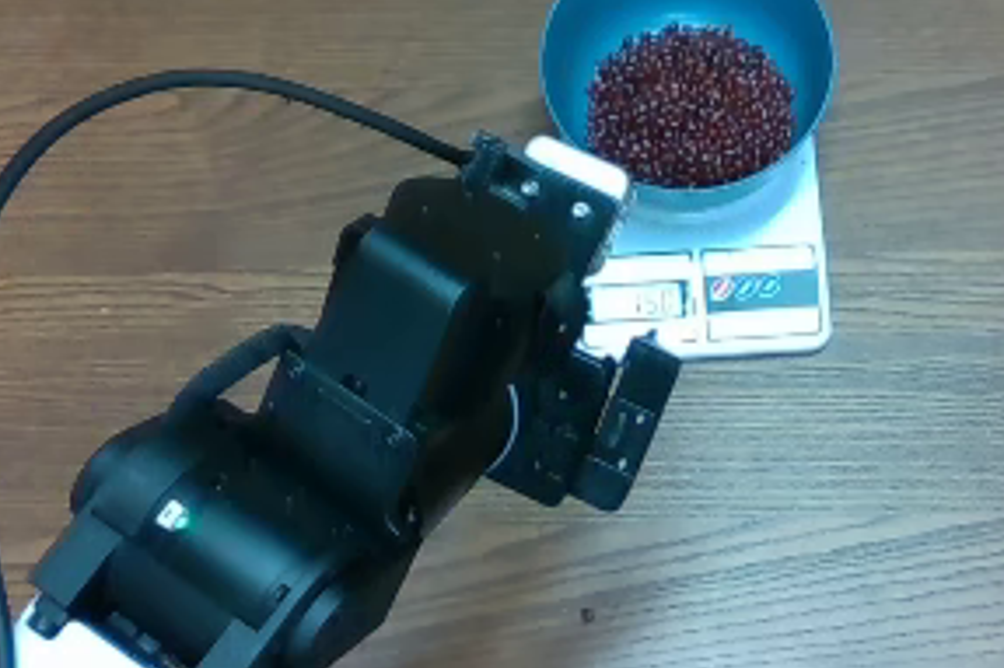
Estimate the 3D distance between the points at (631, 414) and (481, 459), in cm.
8.0
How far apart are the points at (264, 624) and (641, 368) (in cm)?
21.7
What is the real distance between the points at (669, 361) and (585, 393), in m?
0.037
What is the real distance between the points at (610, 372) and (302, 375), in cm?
14.3
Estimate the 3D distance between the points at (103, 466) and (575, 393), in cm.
18.6
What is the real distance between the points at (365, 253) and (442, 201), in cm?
4.1
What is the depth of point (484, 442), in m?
0.549
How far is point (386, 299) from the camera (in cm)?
45.9
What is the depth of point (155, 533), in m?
0.435
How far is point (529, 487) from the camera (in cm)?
60.7
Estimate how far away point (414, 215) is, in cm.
47.3
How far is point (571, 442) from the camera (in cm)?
59.7
